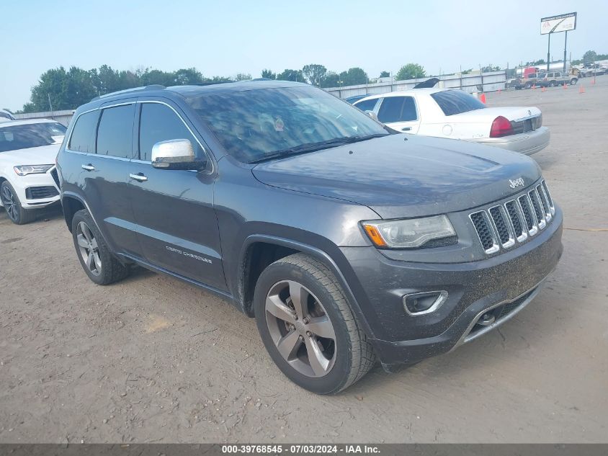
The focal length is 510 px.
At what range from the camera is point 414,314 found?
2578mm

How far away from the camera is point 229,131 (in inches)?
139

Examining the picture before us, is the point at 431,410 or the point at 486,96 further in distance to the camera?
the point at 486,96

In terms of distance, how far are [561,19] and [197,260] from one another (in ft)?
264

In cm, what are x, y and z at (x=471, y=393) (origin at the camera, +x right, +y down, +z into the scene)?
(95, 94, 291)

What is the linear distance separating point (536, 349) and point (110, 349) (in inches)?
119

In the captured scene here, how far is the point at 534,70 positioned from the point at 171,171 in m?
68.7

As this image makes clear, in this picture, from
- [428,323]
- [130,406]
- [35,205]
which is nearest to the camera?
[428,323]

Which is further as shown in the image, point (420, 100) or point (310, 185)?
point (420, 100)

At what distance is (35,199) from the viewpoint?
27.7 feet

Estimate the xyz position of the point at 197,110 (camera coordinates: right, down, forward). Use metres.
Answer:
(-0.76, -0.84, 3.64)

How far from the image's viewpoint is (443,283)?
8.26 feet

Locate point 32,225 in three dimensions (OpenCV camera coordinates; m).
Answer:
(-4.65, -0.05, 8.76)

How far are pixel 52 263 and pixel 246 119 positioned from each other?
13.0 ft

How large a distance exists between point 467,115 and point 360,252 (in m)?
6.61

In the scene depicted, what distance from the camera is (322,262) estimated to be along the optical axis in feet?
9.02

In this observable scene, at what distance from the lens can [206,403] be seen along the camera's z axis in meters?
3.10

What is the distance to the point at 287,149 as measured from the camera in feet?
11.6

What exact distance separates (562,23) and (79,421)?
81.0 m

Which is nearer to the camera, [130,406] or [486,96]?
[130,406]

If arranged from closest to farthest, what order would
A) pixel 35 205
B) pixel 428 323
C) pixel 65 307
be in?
pixel 428 323 < pixel 65 307 < pixel 35 205

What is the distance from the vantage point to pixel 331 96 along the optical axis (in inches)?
183

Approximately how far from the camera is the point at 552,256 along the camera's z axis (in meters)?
3.06
